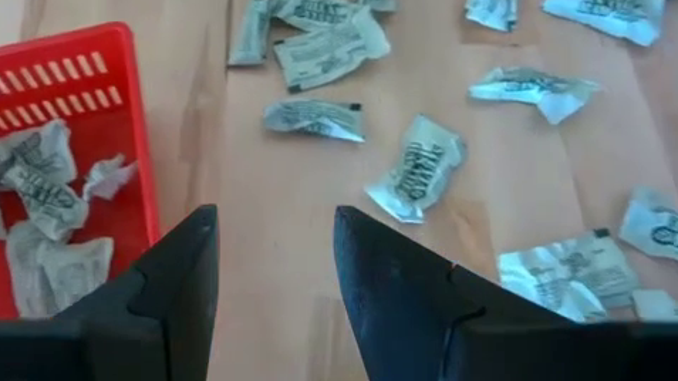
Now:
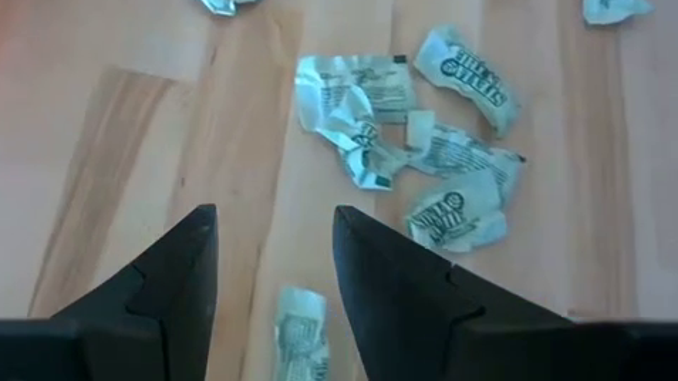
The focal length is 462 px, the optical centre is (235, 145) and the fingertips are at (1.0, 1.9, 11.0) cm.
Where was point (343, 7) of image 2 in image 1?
[522, 187]
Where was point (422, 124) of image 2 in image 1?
[657, 307]
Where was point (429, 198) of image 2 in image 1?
out of view
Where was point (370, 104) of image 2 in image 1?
[595, 297]
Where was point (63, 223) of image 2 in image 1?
out of view
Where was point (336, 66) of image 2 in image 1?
[541, 257]
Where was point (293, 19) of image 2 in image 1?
[476, 209]
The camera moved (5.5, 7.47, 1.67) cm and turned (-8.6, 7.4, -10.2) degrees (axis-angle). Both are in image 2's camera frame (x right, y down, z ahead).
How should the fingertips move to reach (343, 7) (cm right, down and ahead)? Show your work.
In image 1: (522, 187)
Lens distortion: small
Without the rotation = (522, 187) rotated by (8.6, -7.4, 10.2) degrees = (438, 159)
Disparity in y = 159 − 7 = 152 px
Pixels from centre = 159 − 145 = 14 px
Depth = (focal length × move down − pixels from centre × move ahead) / disparity = (462 × 7.47 − 14 × 1.67) / 152 = (3451.14 − 23.38) / 152 = 3427.76 / 152 = 22.6 cm
Right of the camera = (x − centre x) × depth / focal length = (343 − 235) × 22.6 / 462 = 5.3 cm
Down from the camera = (y − centre y) × depth / focal length = (7 − 145) × 22.6 / 462 = -6.8 cm
From the fingertips = (right, down, depth) − fingertips = (5.3, -6.8, 22.6) − (1.0, 1.9, 11.0) = (4.3, -8.7, 11.6) cm
If I closed now, would that point be between the fingertips? no
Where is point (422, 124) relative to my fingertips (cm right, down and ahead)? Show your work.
In image 1: (657, 307)
Lens distortion: small
Without the rotation = (657, 307) rotated by (8.6, -7.4, 10.2) degrees = (519, 278)
Disparity in y = 278 − 124 = 154 px
Pixels from centre = 278 − 145 = 133 px
Depth = (focal length × move down − pixels from centre × move ahead) / disparity = (462 × 7.47 − 133 × 1.67) / 154 = (3451.14 − 222.11) / 154 = 3229.03 / 154 = 21.0 cm
Right of the camera = (x − centre x) × depth / focal length = (422 − 235) × 21.0 / 462 = 8.5 cm
Down from the camera = (y − centre y) × depth / focal length = (124 − 145) × 21.0 / 462 = -1.0 cm
From the fingertips = (right, down, depth) − fingertips = (8.5, -1.0, 21.0) − (1.0, 1.9, 11.0) = (7.5, -2.9, 10.0) cm
If I closed now, would that point be between the fingertips? no
